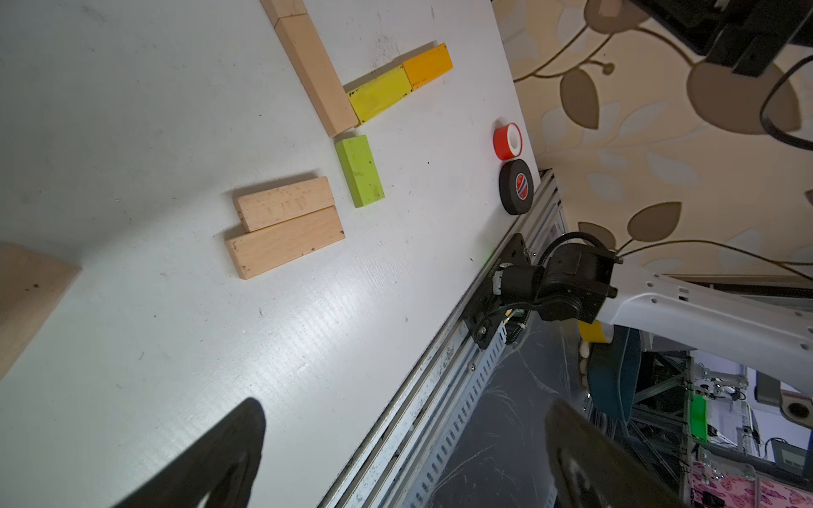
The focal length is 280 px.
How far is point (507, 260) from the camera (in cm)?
45.9
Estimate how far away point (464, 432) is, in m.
0.382
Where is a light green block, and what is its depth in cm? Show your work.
Position in the image: (354, 152)
Opposite edges: (344, 175), (375, 166)
Span in the image = sqrt((375 - 344)^2 + (175 - 166)^2) = 32 px
Real span: about 3.2 cm
Depth = focal length * real span / span in the image = 280 * 3.2 / 32 = 28.0 cm
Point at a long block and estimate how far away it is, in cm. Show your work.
Position in the image: (294, 28)
Opposite edges: (300, 80), (332, 65)
Span in the image = sqrt((332 - 300)^2 + (80 - 65)^2) = 35 px
Real span: about 3.2 cm
Depth = focal length * real span / span in the image = 280 * 3.2 / 35 = 25.6 cm
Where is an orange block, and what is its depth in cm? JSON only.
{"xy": [427, 66], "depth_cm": 33.6}
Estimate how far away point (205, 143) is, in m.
0.201
